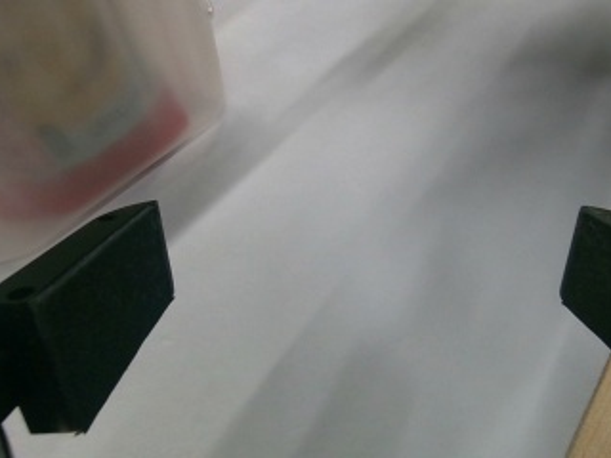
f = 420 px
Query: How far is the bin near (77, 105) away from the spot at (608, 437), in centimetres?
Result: 20.4 centimetres
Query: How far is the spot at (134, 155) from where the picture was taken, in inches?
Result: 7.3 inches
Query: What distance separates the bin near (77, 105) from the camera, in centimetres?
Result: 15.2 centimetres
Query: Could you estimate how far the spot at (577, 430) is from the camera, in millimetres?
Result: 119 millimetres
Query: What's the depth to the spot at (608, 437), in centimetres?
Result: 11.6 centimetres
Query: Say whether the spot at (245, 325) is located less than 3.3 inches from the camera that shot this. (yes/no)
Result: no
